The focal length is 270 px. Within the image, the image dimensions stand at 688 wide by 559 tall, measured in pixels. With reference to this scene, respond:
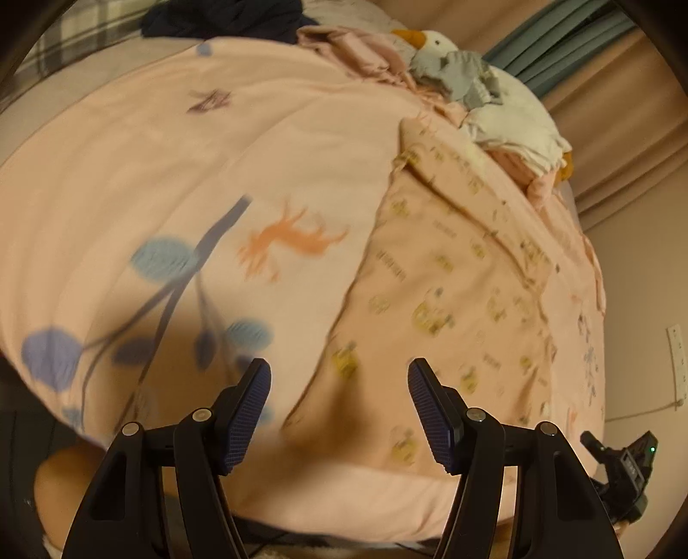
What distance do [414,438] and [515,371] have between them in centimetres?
16.6

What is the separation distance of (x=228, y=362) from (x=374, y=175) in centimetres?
21.4

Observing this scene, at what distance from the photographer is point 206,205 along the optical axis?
0.483 ft

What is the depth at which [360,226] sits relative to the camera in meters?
0.206

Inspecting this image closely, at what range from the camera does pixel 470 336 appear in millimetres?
219

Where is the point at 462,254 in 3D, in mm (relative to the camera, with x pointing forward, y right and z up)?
(262, 129, 43)

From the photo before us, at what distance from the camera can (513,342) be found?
0.835ft

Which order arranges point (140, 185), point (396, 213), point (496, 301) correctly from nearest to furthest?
1. point (140, 185)
2. point (396, 213)
3. point (496, 301)

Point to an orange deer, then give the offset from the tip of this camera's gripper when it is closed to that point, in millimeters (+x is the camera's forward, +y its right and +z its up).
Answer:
(292, 237), offset (40, -33, 72)

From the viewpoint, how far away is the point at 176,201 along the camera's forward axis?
13.7 centimetres

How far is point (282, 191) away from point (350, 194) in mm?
62

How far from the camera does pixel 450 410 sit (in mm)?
76

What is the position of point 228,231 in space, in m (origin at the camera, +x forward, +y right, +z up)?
(0.149, -0.070, 0.038)

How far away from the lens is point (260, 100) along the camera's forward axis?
208 millimetres

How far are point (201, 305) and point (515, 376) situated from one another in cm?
29.6

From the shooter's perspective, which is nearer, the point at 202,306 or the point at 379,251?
the point at 202,306

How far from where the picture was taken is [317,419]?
13.5 cm

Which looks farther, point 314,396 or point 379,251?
point 379,251

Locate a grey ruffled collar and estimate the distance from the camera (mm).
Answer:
[486, 93], 447 mm
